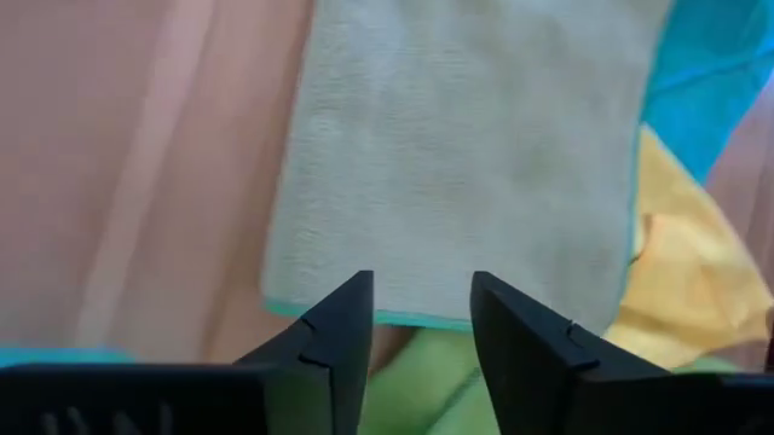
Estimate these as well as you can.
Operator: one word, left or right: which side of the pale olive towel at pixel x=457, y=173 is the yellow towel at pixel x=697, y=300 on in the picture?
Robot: right
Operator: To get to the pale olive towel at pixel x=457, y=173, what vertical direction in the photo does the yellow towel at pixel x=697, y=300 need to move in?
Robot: up
